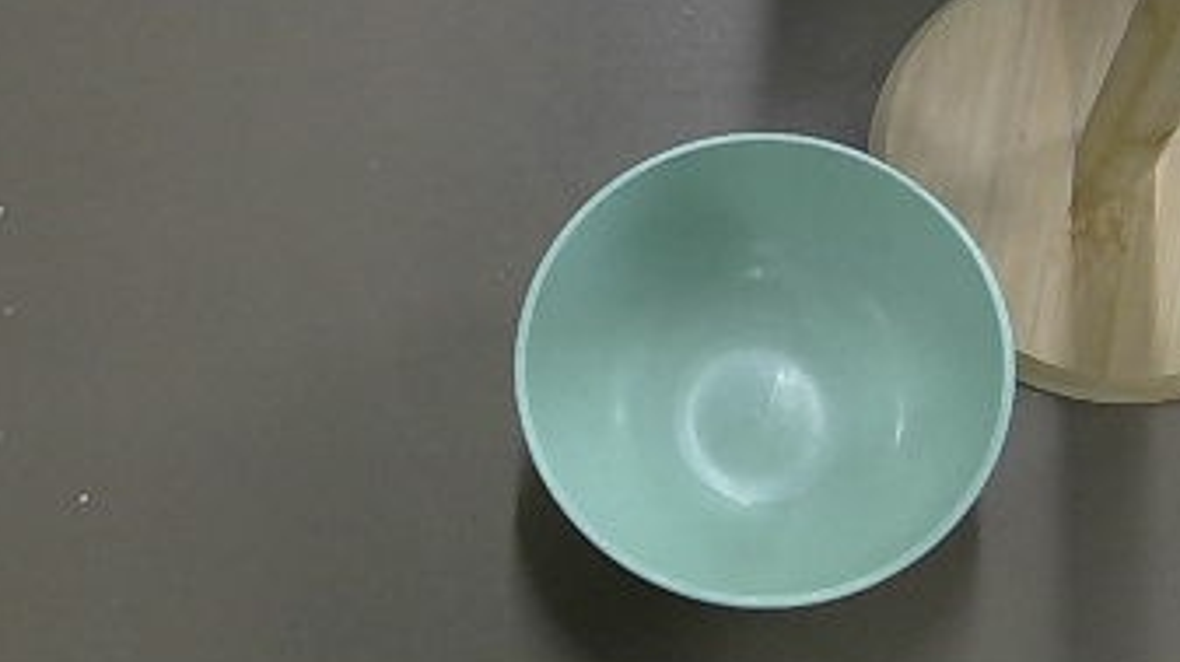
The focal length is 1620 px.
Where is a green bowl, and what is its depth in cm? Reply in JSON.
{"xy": [765, 334], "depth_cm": 48.5}
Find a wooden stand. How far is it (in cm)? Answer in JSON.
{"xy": [1139, 75], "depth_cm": 42.6}
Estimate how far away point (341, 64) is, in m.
0.534
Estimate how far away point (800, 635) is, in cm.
46.7
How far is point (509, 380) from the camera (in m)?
0.496
